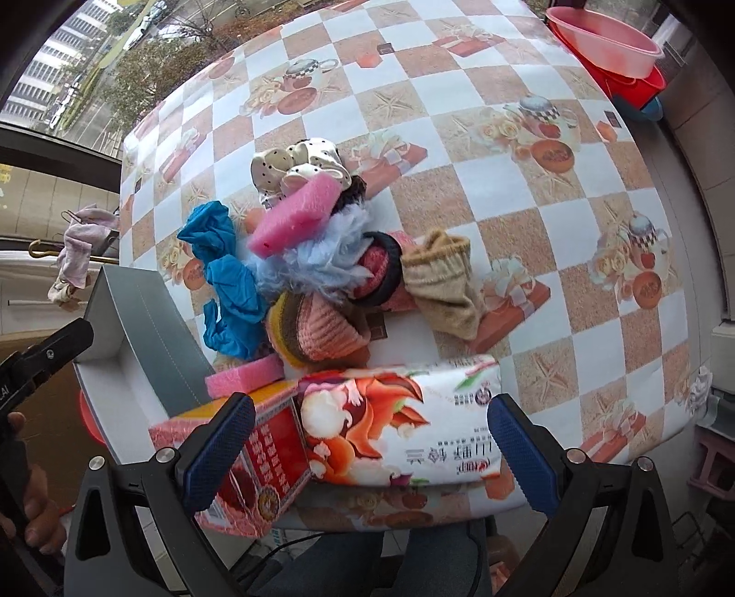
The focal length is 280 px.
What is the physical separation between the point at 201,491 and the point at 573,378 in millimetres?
294

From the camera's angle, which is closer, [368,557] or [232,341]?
[232,341]

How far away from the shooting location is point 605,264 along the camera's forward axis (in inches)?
8.18

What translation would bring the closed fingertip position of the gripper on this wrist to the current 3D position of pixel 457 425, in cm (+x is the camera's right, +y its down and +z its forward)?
(6.0, 4.1, 5.1)

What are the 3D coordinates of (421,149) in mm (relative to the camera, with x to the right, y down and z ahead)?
(51, -163, 242)

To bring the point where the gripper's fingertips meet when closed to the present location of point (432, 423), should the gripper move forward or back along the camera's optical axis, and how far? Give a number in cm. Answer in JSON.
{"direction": "forward", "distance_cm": 5.5}

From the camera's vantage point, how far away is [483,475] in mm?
178

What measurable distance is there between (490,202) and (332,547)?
1.824ft

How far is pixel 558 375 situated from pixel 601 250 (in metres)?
0.133

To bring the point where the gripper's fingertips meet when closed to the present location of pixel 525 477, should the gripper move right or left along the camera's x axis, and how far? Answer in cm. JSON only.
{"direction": "right", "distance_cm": 4.9}

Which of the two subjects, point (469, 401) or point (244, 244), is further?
point (244, 244)

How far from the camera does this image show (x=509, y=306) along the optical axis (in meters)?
0.232

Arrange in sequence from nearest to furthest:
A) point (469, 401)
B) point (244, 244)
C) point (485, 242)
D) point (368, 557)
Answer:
point (469, 401)
point (485, 242)
point (244, 244)
point (368, 557)

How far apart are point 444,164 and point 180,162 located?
1.201 feet

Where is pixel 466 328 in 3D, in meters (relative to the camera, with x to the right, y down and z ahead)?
(0.068, 0.010, 0.195)

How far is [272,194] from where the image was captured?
21.6cm

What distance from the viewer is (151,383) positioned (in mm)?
203

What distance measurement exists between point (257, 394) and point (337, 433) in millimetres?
71

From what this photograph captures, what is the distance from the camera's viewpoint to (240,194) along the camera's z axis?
0.284 m

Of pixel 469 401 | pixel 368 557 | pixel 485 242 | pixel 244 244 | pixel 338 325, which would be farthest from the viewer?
pixel 368 557

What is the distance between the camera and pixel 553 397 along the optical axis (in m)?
0.224

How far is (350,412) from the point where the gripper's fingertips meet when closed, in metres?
0.077

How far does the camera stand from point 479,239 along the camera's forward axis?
0.235 m

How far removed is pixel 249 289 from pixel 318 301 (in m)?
0.073

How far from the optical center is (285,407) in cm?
20.0

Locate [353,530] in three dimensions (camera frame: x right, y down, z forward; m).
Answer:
(-0.020, 0.254, 0.262)

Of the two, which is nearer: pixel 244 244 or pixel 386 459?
pixel 386 459
